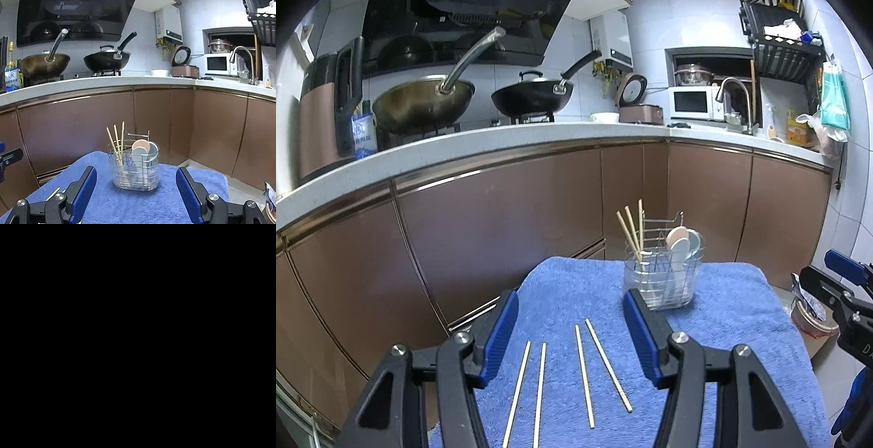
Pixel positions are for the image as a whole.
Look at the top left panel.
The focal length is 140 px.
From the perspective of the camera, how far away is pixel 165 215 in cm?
27.1

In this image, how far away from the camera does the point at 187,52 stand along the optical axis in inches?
59.46

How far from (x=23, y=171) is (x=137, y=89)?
0.677 m

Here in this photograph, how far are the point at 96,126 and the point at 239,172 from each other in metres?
1.034

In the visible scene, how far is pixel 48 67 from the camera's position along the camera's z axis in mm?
605

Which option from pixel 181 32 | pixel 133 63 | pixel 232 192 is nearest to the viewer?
pixel 232 192

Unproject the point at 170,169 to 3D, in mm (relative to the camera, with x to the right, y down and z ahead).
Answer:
(119, 203, 463)

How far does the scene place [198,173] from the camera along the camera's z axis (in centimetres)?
42.3

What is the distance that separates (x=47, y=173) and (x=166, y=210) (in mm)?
520

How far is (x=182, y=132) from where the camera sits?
104.5cm

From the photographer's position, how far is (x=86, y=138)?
596 millimetres

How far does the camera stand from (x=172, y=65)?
155.7 cm

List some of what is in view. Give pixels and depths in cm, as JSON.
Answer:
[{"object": "holder", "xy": [134, 170], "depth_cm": 35.1}]

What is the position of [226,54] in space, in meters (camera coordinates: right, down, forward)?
(0.913, -0.641, 1.187)

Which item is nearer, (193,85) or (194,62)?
(193,85)

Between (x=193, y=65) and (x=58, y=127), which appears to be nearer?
(x=58, y=127)

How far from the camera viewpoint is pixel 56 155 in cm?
51.4

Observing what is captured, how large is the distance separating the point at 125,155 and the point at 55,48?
552 mm
